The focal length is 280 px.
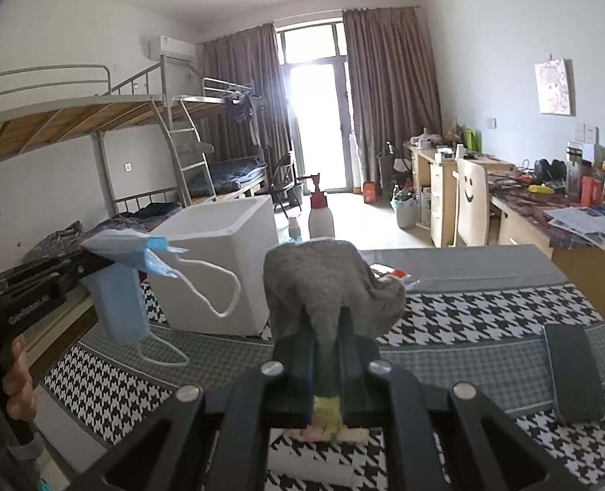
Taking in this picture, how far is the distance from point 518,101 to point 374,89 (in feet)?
7.640

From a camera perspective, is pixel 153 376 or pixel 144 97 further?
pixel 144 97

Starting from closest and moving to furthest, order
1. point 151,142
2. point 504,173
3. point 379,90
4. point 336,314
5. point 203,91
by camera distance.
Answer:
point 336,314 < point 504,173 < point 203,91 < point 151,142 < point 379,90

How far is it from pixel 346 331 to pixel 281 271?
0.146 feet

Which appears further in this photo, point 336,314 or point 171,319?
point 171,319

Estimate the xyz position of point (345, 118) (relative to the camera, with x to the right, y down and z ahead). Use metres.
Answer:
(0.582, -1.792, 3.563)

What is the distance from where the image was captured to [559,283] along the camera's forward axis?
335 millimetres

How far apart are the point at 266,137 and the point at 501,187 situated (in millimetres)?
3303

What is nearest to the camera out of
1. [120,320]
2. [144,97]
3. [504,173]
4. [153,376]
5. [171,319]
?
[120,320]

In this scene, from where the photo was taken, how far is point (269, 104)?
3499 mm

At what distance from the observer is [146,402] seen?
0.276m

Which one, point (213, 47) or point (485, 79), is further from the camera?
point (213, 47)

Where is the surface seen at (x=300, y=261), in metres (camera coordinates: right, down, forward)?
(-0.001, 0.008, 0.127)

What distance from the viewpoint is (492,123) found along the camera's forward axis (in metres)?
1.633

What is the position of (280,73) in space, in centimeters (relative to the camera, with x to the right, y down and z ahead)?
(-35.4, -239.7, 331.0)

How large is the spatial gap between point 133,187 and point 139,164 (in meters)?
0.286

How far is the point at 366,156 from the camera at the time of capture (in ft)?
11.572

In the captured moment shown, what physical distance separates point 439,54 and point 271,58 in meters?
2.261

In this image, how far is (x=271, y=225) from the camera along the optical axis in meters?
0.436

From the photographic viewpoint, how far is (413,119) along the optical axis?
3214mm

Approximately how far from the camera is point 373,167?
353.0 cm

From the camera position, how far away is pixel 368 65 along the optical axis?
119.11 inches

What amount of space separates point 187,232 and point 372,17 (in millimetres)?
3972
